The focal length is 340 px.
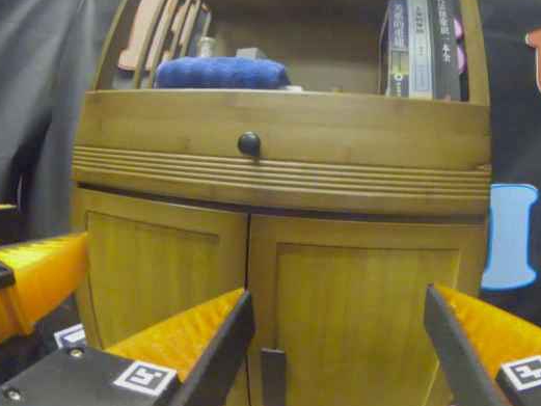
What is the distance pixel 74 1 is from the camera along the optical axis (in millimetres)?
756

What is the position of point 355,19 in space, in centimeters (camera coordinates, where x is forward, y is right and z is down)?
(67.9, 19.3, -50.7)

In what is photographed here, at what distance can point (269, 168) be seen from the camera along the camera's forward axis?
1.140 feet

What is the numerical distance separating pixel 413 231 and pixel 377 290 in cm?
8.2

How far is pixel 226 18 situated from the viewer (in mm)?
751

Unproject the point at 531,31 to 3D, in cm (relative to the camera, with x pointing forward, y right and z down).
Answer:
(62.9, 75.3, -55.6)

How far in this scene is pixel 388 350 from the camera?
33.4cm

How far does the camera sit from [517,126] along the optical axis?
0.653 metres

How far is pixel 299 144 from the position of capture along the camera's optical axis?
0.343 metres

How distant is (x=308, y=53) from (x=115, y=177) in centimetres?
55.7

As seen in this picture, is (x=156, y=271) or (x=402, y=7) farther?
(x=402, y=7)

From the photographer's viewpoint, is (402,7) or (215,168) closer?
(215,168)

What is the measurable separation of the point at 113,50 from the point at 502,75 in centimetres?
89.9

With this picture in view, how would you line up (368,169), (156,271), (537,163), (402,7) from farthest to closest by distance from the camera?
(537,163)
(402,7)
(156,271)
(368,169)

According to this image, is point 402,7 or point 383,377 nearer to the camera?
point 383,377

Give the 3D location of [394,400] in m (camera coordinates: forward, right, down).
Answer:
(0.333, 0.135, 0.292)

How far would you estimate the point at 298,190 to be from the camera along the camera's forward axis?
1.115 ft

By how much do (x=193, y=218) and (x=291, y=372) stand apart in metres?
0.234

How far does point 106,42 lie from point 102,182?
265 millimetres

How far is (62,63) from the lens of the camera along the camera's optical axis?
74.7 centimetres

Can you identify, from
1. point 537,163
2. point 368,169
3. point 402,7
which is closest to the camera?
point 368,169

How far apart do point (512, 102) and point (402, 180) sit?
639 millimetres

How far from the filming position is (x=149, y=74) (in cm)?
53.8
